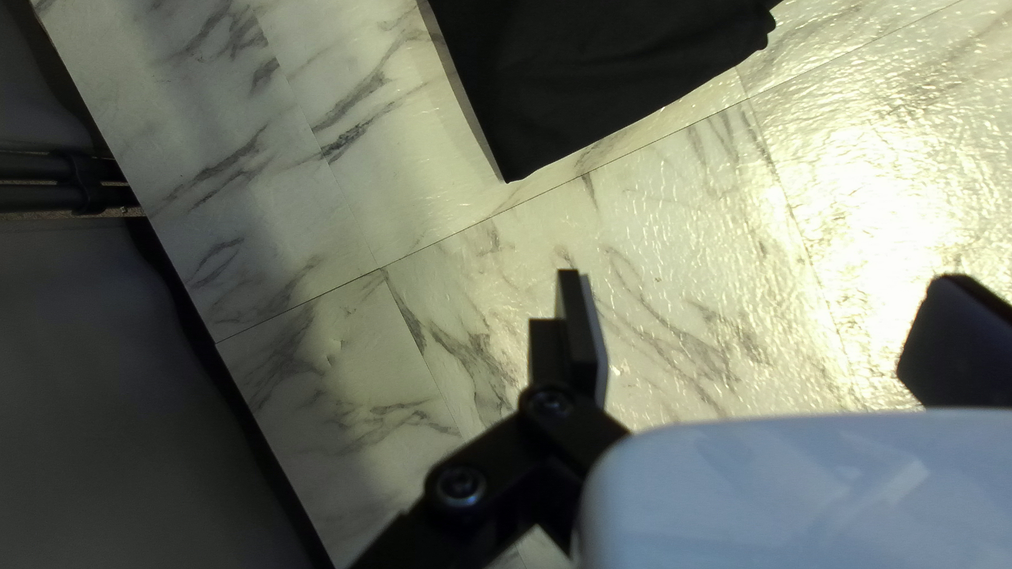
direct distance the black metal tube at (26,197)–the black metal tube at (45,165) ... 3.4 cm
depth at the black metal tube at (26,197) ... 40.0 cm
